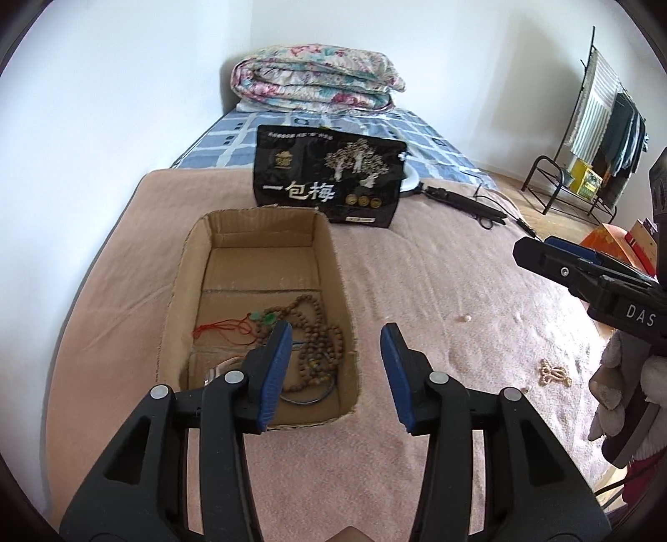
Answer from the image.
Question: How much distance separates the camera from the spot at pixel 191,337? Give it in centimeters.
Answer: Estimated at 24.6cm.

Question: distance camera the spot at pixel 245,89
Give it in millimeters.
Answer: It's about 829mm away.

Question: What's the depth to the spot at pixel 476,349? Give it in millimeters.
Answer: Looks like 287mm.

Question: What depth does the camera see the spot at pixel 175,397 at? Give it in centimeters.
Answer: The spot at pixel 175,397 sits about 6.8cm away.

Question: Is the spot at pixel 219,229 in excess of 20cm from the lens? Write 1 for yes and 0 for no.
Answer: 1

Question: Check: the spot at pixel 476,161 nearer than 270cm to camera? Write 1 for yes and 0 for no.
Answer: 1

